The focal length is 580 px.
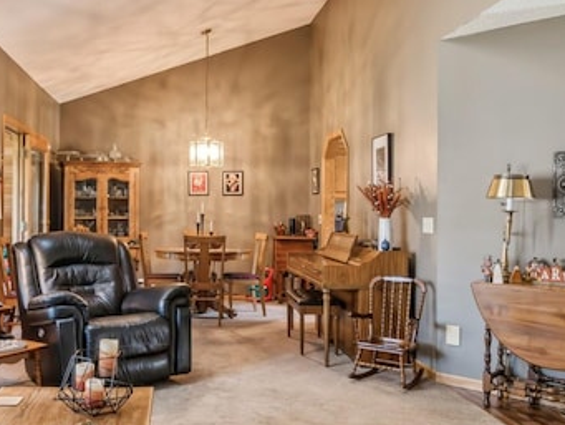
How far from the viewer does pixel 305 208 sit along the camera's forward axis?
319 inches

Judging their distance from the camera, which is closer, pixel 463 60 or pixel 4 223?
pixel 463 60

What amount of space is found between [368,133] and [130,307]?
2923mm

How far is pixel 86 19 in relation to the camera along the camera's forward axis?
4.73 meters

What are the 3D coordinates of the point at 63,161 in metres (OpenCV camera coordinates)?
(-2.81, -0.65, 7.15)

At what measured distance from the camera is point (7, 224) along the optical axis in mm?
5145

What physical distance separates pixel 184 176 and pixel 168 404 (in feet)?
15.7

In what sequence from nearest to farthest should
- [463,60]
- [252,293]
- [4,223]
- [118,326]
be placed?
[118,326]
[463,60]
[4,223]
[252,293]

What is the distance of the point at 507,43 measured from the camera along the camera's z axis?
13.5 ft

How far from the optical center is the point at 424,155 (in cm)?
449

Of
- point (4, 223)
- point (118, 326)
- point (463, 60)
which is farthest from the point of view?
point (4, 223)

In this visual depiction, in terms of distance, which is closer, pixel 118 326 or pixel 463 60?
pixel 118 326

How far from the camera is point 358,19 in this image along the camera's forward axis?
5968 mm

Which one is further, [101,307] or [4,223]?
[4,223]

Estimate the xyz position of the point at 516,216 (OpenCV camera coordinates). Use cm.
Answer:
(150, 2, 411)

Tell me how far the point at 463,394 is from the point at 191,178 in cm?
482

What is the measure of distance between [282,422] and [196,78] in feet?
18.3

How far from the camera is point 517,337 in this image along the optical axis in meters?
3.69

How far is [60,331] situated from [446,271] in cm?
264

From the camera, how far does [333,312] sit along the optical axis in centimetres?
490

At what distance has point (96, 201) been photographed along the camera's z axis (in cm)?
723

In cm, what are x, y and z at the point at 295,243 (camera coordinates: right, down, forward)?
(14, 39, 757)

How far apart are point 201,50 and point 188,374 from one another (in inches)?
185
